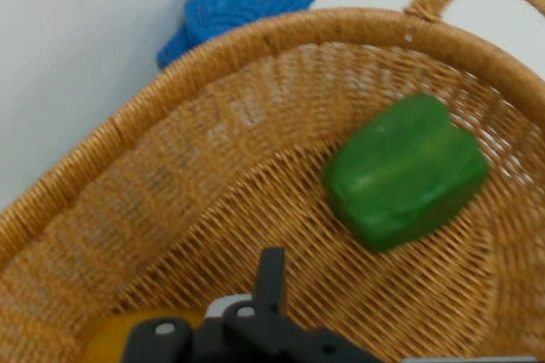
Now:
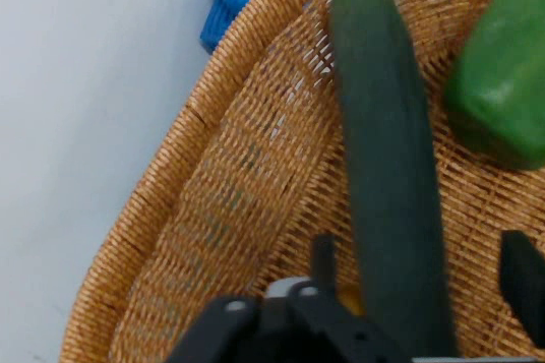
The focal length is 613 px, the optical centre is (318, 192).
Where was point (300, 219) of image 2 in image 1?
[185, 242]
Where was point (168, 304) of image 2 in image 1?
[40, 285]
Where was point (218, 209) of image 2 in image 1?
[113, 215]
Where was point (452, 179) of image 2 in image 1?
[322, 244]
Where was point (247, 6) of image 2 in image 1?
[191, 53]
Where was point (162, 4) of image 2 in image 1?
[129, 19]
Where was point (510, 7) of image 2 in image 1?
[392, 120]
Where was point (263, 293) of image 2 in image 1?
[132, 298]
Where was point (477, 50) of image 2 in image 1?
[358, 145]
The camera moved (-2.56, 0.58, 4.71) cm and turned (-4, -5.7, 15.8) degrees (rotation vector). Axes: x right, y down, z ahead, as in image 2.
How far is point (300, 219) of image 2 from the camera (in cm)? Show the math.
In image 1: (185, 242)
Lens distortion: small
Corrected for the turn = (185, 242) rotated by (4, 5.7, -15.8) degrees = (260, 224)
Parallax in x = 260 - 300 = -40 px
Pixels from centre = 260 - 318 = -58 px
Depth = (focal length * move right - pixels from centre * move ahead) / parallax = (613 * (-2.56) - (-58) * 4.71) / (-40) = (-1569.28 - (-273.18)) / (-40) = -1296.1 / (-40) = 32.4 cm
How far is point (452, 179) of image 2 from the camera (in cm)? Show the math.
In image 1: (322, 244)
Lens distortion: small
Corrected for the turn = (322, 244) rotated by (4, 5.7, -15.8) degrees = (391, 190)
Parallax in x = 391 - 452 = -61 px
Pixels from centre = 391 - 318 = 73 px
Depth = (focal length * move right - pixels from centre * move ahead) / parallax = (613 * (-2.56) - 73 * 4.71) / (-61) = (-1569.28 - 343.83) / (-61) = -1913.11 / (-61) = 31.4 cm
